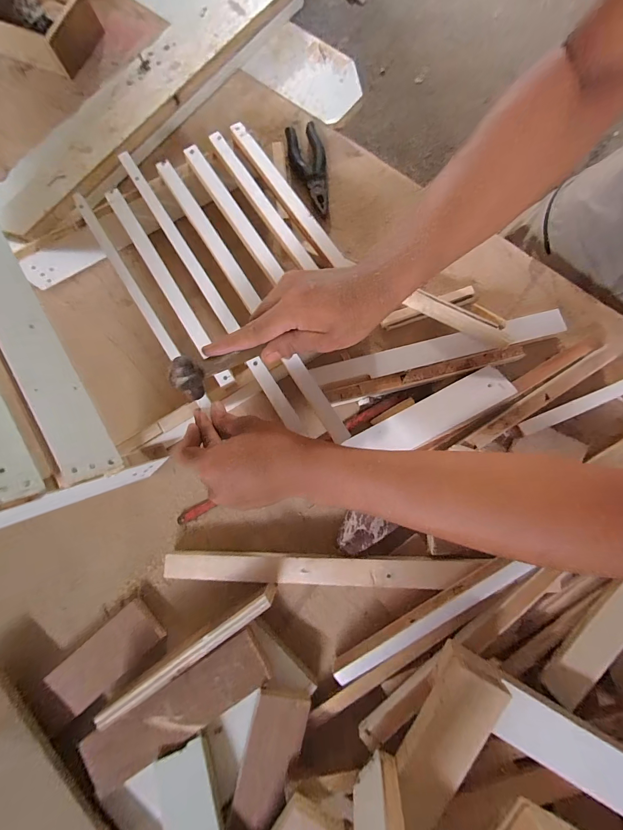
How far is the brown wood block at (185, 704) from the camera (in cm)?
32.8
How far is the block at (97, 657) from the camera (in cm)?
35.4
